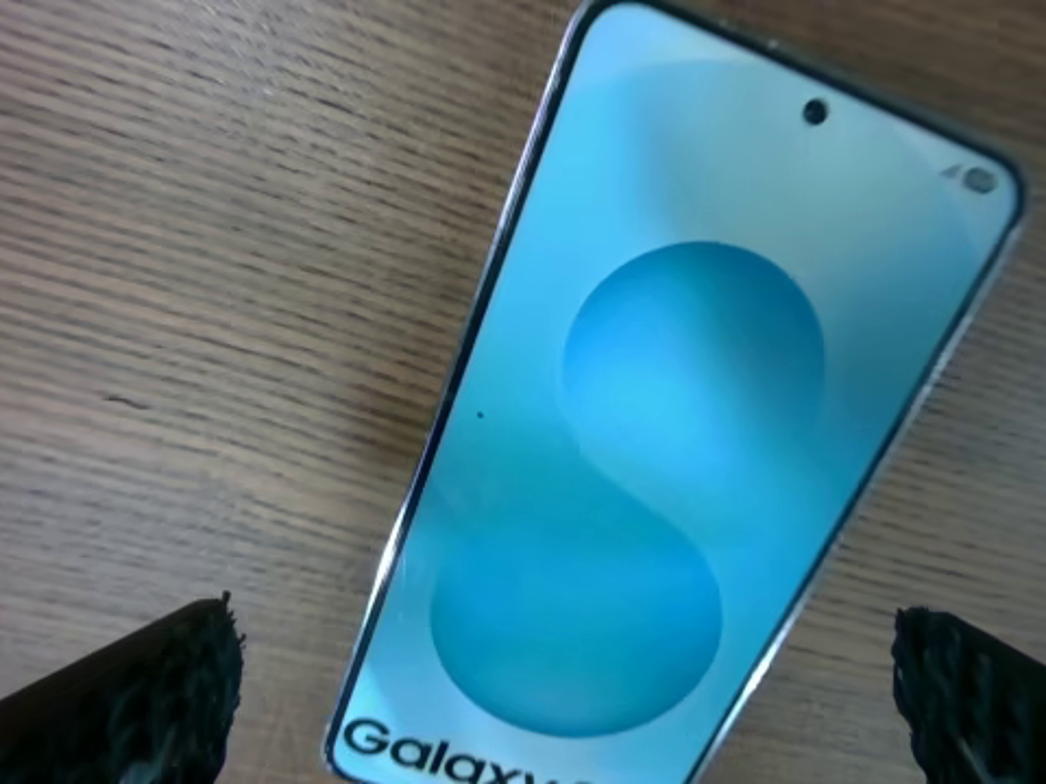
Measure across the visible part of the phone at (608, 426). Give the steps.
Real span: about 7.1 cm
Edge pixels: (451, 370), (851, 513)
Apparent span = sqrt((851 - 451)^2 + (513 - 370)^2) = 425 px
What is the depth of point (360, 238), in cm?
11.0
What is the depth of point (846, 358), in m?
0.110
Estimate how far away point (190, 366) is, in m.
0.116
